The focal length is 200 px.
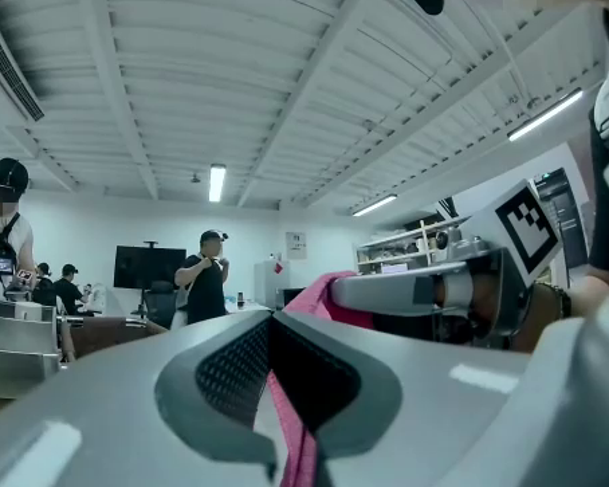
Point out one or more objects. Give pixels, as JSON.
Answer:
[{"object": "cloth", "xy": [311, 301]}]

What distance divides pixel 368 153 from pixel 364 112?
3.630ft

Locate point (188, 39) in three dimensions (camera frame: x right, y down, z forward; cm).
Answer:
(-106.9, -197.8, 114.4)

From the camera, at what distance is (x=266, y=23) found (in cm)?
122.2

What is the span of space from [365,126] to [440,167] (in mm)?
2574

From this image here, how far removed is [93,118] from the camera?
1529mm

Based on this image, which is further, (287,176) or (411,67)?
(287,176)

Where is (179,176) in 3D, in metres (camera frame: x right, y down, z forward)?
(-2.427, -1.264, 3.291)

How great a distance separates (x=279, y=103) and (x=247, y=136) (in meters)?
0.758

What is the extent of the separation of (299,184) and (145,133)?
3176 millimetres

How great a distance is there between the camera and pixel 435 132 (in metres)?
3.059

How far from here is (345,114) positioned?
258.8 cm

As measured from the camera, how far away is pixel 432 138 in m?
3.247

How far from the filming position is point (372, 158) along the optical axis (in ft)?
11.769

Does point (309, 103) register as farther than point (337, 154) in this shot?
No

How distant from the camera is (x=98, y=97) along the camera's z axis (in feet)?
4.279

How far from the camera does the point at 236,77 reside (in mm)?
1740

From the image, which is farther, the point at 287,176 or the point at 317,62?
the point at 287,176
